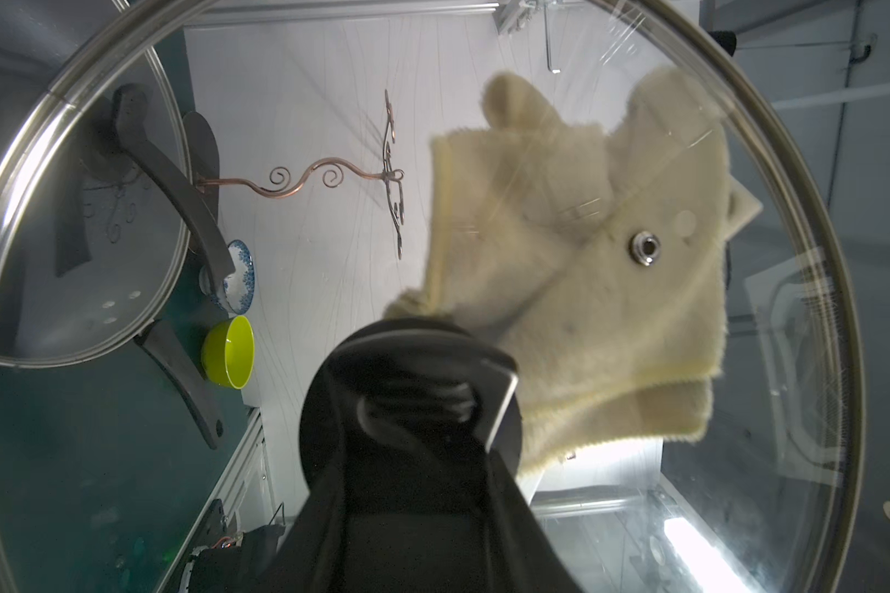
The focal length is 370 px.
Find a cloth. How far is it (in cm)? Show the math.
Position in the image: (602, 276)
Opposite edges: (430, 232), (724, 304)
Apparent size = √((724 − 430)² + (304 − 232)²) = 303 px
Actual size ≈ 10.3 cm
Distance from the camera = focal length × actual size / apparent size = 370 × 10.3 / 303 = 12.6 cm
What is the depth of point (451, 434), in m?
0.08
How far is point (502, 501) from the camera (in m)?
0.07
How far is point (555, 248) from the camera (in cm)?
12.5
